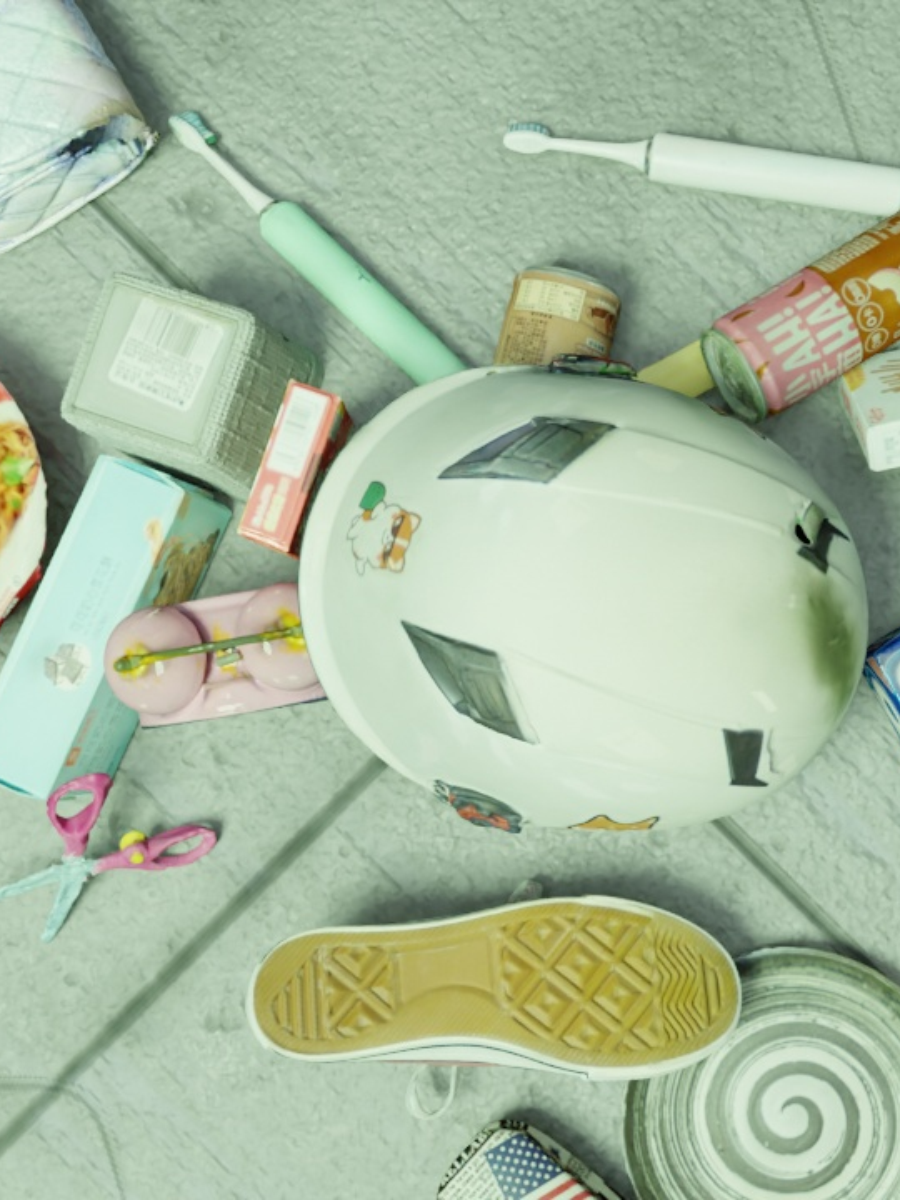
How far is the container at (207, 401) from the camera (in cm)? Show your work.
Opposite edges: (103, 293), (319, 383)
Actual size ≈ 11.9 cm
Size in pixels = √((319 - 103)² + (383 - 293)²) = 234 px
Focal length ≈ 1530 px
Distance from the camera = focal length · actual size / size in pixels = 1530 · 11.9 / 234 = 77.8 cm
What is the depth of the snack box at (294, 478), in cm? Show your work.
Opposite edges: (323, 389), (267, 548)
Actual size ≈ 8.3 cm
Size in pixels = √((323 - 267)² + (548 - 389)²) = 169 px
Distance from the camera = focal length · actual size / size in pixels = 1530 · 8.3 / 169 = 75.1 cm
